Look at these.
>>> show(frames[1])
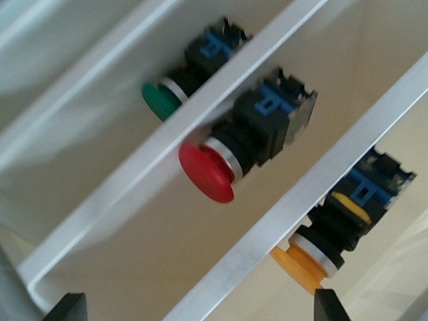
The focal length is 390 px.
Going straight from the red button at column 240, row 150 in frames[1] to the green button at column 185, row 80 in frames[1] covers 76 millimeters.
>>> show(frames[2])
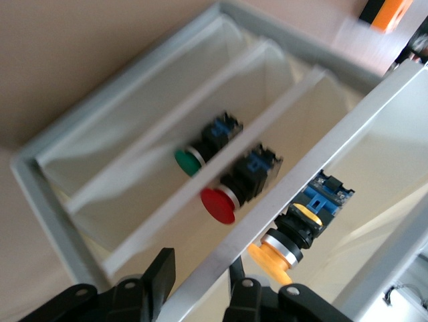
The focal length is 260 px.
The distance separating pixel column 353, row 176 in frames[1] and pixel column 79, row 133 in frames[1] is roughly 163 millimeters.
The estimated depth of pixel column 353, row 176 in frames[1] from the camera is 196 millimeters.
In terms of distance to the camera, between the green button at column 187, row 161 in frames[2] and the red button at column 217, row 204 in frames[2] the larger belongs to the green button.
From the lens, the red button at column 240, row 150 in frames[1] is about 201 millimeters away.
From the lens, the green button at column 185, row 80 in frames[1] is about 251 millimeters away.
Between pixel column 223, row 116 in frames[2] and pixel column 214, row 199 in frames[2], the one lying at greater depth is pixel column 223, row 116 in frames[2].
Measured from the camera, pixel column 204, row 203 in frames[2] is 233 millimeters away.
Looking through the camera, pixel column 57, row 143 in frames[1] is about 235 millimeters away.
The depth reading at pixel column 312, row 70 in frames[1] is 248 millimeters.
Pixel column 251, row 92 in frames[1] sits 205 millimeters from the camera.
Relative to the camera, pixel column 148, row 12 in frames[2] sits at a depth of 255 millimeters.
